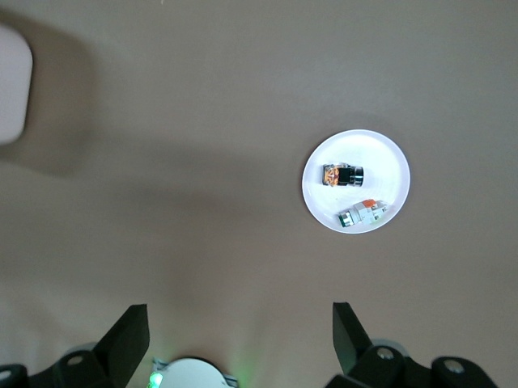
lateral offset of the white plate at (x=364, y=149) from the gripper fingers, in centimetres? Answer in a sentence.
The lateral move that lines the hand up with the white plate at (x=364, y=149) is 19.3 cm to the right.

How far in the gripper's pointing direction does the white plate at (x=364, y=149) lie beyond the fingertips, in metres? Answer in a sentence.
The fingertips would come level with the white plate at (x=364, y=149) after a forward move of 0.387 m.

